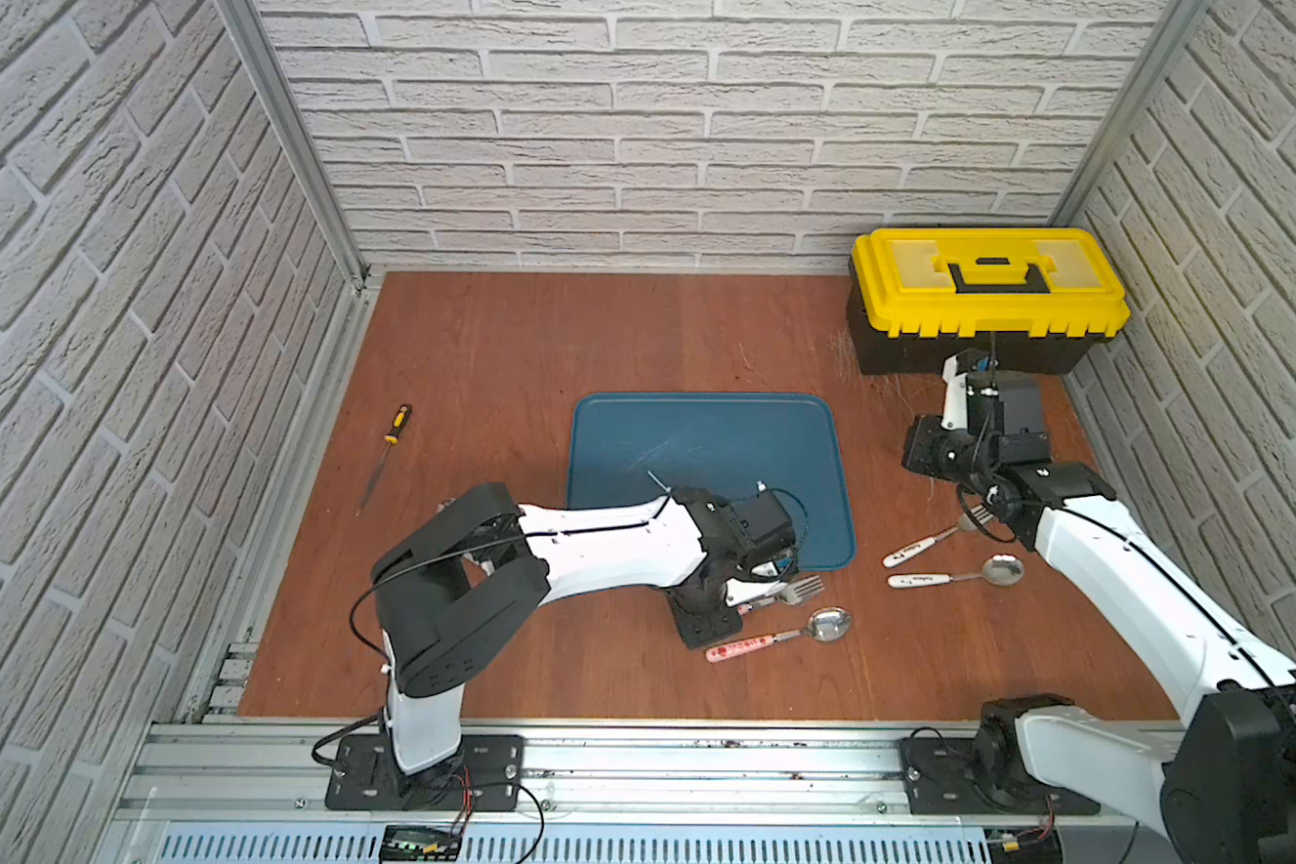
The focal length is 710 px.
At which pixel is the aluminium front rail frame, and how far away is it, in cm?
(613, 822), 73.4 cm
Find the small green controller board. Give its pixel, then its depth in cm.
(400, 842), 73.7 cm
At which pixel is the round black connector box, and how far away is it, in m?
(1034, 858), 0.722 m
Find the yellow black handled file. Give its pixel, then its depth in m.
(399, 421), 1.031 m
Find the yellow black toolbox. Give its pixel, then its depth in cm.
(919, 299), 97.2 cm
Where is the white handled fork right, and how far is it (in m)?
(892, 559), 0.902 m
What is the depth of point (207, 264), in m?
0.86
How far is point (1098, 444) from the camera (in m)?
1.08
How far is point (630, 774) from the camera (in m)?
0.77
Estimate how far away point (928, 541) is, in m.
0.92
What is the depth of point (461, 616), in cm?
46.5
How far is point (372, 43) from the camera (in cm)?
95.1
